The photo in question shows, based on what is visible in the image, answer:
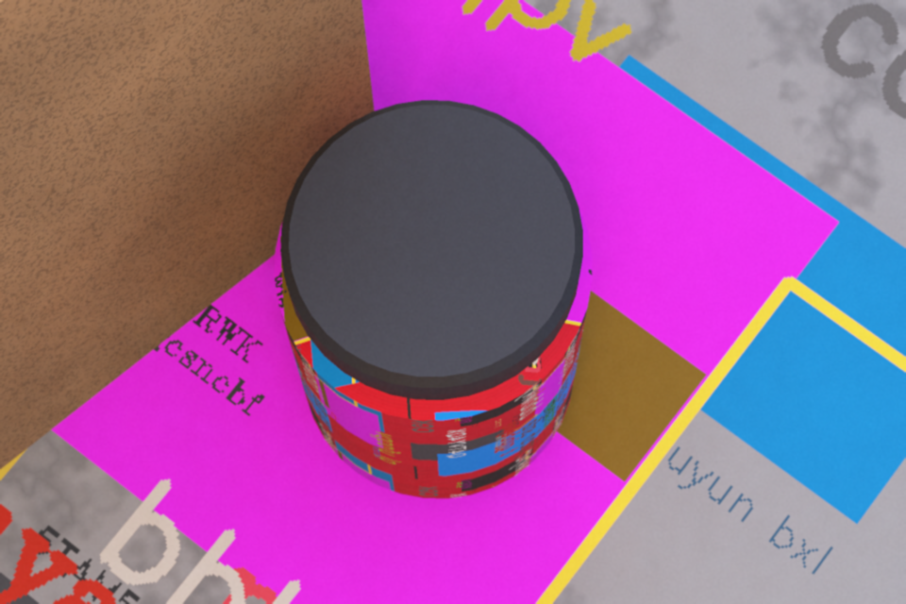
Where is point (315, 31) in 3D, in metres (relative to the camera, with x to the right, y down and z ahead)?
(-0.031, -0.061, 0.492)

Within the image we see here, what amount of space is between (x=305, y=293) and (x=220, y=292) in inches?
4.76

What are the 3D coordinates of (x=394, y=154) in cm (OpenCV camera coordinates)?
(-1.3, -3.3, 48.5)

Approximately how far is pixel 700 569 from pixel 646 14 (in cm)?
16.0

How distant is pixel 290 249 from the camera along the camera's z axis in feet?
1.570

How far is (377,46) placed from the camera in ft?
2.023

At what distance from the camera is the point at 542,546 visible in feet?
1.888

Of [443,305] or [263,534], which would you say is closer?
[443,305]

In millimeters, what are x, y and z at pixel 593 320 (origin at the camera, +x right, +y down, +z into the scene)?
(38, 5, 593)

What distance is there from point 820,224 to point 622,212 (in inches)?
2.16

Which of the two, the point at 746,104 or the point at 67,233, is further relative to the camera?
the point at 746,104

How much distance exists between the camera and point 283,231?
1.579 feet

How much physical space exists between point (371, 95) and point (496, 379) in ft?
0.349

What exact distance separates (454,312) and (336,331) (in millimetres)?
26

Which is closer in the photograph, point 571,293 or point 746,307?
point 571,293

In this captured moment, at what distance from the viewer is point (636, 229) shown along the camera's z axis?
1.970 ft

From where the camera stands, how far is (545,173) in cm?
48.3

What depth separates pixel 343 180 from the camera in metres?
0.483

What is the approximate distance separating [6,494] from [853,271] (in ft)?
0.781

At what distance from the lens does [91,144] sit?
45.6 cm

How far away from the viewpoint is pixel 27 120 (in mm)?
426
